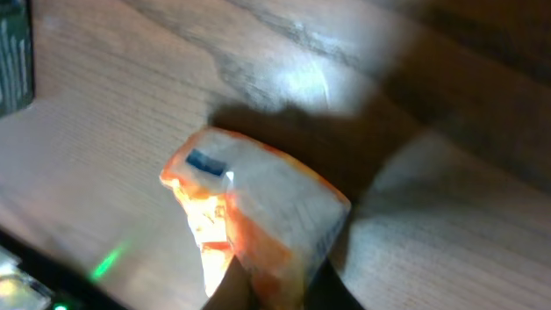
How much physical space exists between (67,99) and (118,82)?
0.04 m

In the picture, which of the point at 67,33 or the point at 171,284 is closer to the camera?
the point at 67,33

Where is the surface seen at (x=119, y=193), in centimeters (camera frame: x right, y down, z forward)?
(-8.5, 2.1, 15.4)

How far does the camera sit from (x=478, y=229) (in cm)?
7.3

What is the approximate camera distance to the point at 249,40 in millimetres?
68

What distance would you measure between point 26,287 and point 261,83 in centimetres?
52.0

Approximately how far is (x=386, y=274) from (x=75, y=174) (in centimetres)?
17.1

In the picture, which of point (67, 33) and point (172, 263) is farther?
point (172, 263)

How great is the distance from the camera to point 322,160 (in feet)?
0.27

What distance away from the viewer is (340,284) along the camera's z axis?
0.208ft

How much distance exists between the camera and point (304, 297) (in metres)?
0.07

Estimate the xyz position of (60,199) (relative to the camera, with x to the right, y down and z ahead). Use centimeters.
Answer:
(-15.8, 3.3, 20.7)

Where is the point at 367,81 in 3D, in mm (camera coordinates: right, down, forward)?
(20, -16, 63)

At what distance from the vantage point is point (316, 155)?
0.08 meters

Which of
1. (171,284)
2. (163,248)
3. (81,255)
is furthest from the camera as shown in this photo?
(81,255)

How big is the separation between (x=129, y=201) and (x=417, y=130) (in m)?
0.15

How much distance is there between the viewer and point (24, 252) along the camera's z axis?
0.41 meters

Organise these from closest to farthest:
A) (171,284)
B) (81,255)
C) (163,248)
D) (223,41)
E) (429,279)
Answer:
(223,41), (429,279), (163,248), (171,284), (81,255)

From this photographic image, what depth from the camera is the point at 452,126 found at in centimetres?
6.1

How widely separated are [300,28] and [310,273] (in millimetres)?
56

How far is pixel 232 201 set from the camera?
0.07 m

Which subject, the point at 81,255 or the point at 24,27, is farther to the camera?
the point at 81,255

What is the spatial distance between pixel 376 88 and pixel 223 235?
0.06 metres
